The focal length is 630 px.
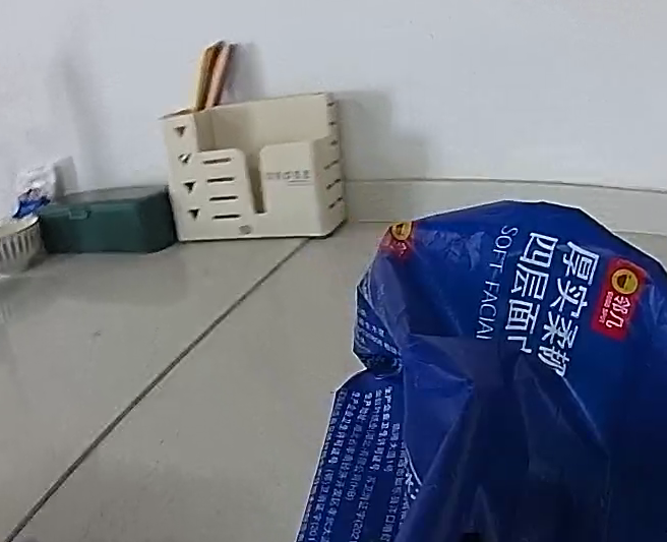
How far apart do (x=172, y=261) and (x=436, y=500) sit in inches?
27.37

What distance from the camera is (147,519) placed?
31.3cm

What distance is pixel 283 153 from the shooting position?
0.739 m

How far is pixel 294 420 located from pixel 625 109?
0.560 meters

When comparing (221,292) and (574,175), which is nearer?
(221,292)

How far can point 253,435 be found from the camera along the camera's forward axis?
0.375 m

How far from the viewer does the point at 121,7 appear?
2.725 ft

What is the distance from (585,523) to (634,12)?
71.3cm

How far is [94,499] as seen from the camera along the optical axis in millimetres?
335

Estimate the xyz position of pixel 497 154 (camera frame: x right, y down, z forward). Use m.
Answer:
(0.198, -0.150, 0.753)

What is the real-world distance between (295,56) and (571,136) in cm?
36.1

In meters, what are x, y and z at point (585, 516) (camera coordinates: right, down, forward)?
(0.047, 0.045, 0.104)

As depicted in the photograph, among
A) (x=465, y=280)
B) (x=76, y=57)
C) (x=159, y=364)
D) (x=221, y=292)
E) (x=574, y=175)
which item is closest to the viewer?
(x=465, y=280)

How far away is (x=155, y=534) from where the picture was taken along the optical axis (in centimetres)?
30.2

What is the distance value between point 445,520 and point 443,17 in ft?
2.400

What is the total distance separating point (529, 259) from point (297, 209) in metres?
0.634

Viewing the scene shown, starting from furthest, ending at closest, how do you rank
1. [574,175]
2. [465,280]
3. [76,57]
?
[76,57], [574,175], [465,280]

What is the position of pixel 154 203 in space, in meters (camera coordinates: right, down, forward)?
(-0.233, -0.093, 0.796)

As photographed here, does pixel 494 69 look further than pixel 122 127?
No

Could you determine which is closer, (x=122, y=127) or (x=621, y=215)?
(x=621, y=215)

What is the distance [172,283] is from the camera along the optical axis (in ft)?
2.216

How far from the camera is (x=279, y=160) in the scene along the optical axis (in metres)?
0.743

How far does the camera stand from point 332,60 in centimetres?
77.6
